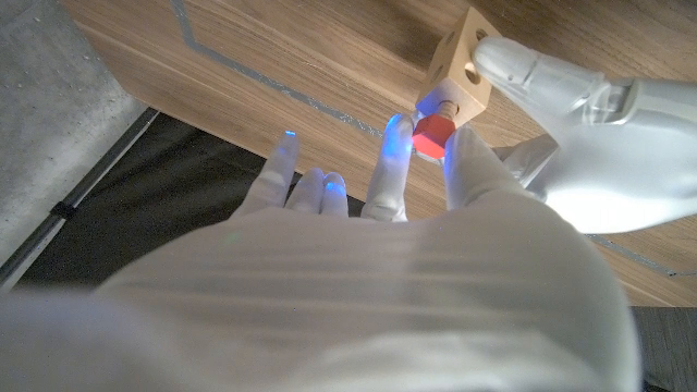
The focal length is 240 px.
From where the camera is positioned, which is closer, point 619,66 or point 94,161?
point 619,66

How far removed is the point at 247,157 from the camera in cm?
61.5

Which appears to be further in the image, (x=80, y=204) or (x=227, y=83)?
(x=80, y=204)

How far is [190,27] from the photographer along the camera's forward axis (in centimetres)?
35.2

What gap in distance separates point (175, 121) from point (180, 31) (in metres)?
0.293

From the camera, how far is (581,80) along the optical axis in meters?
0.110

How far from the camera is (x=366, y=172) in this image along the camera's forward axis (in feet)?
1.735

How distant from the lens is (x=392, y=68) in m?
0.312

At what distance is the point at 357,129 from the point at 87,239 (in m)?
0.585

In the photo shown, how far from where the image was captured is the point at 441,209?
570mm

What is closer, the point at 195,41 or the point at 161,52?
the point at 195,41

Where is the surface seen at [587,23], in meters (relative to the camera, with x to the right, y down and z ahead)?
(0.215, -0.153, 0.221)

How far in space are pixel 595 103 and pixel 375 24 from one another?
0.771 ft

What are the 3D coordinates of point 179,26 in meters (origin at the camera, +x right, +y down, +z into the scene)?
(-0.255, -0.241, 0.356)

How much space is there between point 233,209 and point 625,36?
25.75 inches

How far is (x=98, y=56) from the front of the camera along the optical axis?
469 millimetres

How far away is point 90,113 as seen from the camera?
1.698 ft
